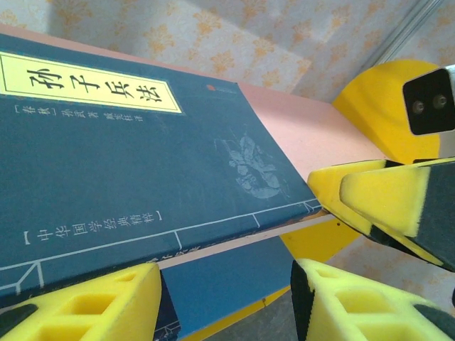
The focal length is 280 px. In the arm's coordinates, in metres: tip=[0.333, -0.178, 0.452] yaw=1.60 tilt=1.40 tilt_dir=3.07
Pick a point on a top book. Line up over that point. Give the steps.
Top book: at (128, 156)
Going straight down, the gripper lands at: (204, 297)
Error right in the picture ≈ -0.046 m
Error up in the picture ≈ 0.050 m
Picture right, in the arm's axes = (cos(yaw), sin(yaw)) = (cos(1.60), sin(1.60)) = (-0.029, 1.000)
Picture up, in the arm's axes = (-sin(yaw), cos(yaw)) = (-1.000, -0.029)
Move = error right × picture right + error up × picture up = -0.046 × (-0.029, 1.000) + 0.050 × (-1.000, -0.029) = (-0.049, -0.047) m
Target = tip + move = (0.333, -0.178) + (-0.049, -0.047) = (0.284, -0.225) m
Distance to move = √((-0.049)² + (-0.047)²) = 0.068 m
Already lined up (within 0.02 m)? 0.068 ≥ 0.02, so no
